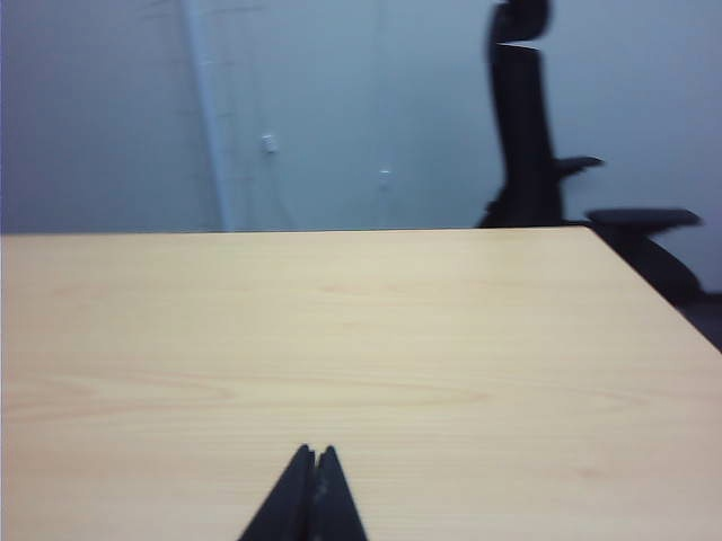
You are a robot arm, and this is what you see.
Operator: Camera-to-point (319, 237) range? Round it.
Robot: 29in
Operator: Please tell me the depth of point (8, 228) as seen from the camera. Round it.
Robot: 88in
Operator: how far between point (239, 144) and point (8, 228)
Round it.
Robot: 43in
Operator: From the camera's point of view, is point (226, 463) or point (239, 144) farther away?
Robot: point (239, 144)
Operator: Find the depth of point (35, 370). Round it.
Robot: 17in
